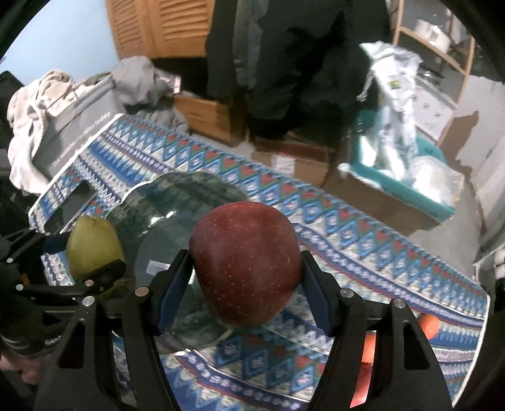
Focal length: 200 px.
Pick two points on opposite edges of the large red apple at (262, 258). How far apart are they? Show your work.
Real size ≈ 5.5 cm
Edge pixels: (197, 277), (299, 249)
Apparent size = √((299 − 197)² + (277 − 249)²) = 106 px
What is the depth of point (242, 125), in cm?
82.7
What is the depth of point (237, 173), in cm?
31.8
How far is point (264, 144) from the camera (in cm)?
72.4
